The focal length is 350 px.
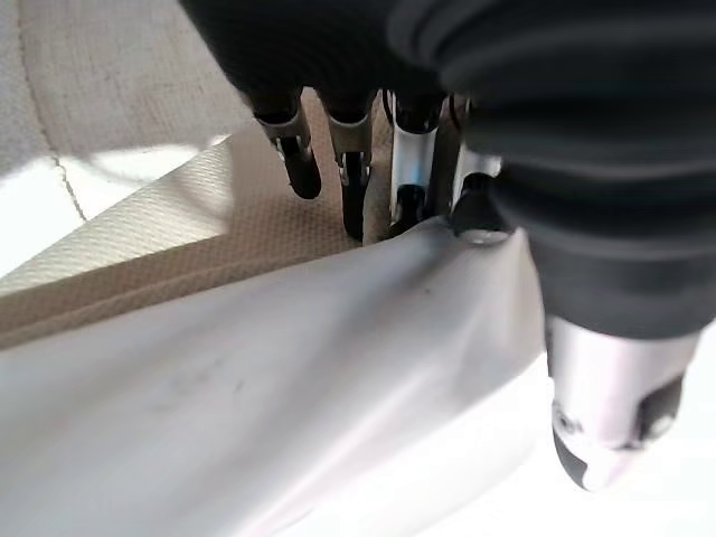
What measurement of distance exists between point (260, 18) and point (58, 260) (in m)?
0.129

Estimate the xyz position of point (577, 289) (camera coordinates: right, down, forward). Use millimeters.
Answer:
(39, 0, 65)

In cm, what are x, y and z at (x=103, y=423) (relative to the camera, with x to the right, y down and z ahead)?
(-8.4, 4.3, 11.2)

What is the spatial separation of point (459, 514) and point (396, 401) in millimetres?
66

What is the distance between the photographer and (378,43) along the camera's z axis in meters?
0.060

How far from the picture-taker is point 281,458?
0.111 m

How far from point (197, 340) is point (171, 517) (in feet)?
0.174

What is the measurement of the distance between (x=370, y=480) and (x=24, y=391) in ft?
0.398

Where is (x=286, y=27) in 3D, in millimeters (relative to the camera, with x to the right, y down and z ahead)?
(-14, -45, 61)

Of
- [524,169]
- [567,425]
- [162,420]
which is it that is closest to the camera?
[524,169]

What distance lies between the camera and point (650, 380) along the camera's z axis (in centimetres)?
7.0

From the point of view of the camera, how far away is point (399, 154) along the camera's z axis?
124 millimetres

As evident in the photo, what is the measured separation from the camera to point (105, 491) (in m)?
0.106

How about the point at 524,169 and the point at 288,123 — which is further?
the point at 288,123

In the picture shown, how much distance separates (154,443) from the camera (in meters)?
0.110

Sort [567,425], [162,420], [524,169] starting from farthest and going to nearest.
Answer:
[162,420] → [567,425] → [524,169]

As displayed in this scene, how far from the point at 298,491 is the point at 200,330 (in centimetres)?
6.3

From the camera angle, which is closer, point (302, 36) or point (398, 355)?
point (302, 36)

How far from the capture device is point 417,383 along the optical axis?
119 millimetres

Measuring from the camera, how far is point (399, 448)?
12.3 cm

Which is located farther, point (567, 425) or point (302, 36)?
point (567, 425)

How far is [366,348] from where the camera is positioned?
4.79 inches

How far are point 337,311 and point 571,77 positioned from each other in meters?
0.095
